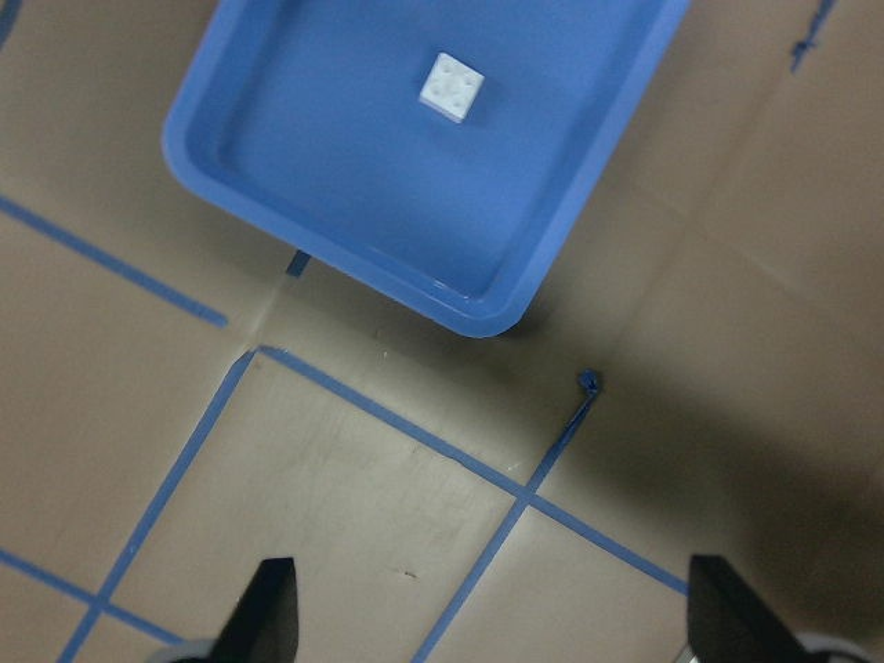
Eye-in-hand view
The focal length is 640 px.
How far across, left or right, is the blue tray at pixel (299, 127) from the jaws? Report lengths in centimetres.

left: 11.7 cm

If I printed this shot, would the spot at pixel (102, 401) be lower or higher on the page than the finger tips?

higher

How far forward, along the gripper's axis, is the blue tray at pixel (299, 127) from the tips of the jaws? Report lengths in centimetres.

30.7 cm

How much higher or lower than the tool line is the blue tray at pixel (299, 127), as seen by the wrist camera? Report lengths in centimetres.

up: 16.8 cm

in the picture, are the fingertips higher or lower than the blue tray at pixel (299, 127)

lower

